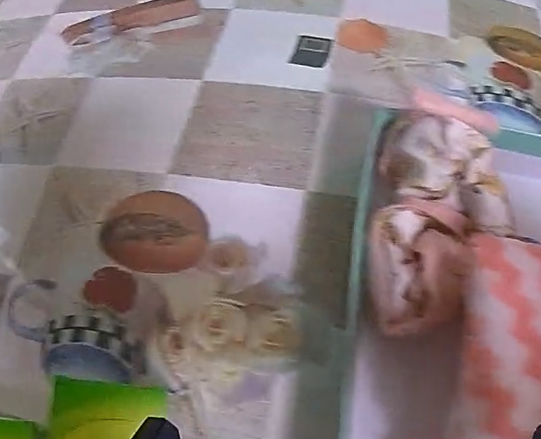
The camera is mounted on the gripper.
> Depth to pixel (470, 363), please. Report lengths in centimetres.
Roughly 13.3 cm.
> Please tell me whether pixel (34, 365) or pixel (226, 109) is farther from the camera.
The more distant is pixel (226, 109).
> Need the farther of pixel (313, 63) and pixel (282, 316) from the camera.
Pixel (313, 63) is deeper.
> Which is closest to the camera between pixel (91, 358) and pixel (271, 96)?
Pixel (91, 358) is the nearer one.
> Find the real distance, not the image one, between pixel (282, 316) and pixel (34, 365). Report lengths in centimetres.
About 11.3 cm apart.
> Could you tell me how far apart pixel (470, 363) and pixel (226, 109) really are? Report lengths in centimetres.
It comes to 17.1 cm.
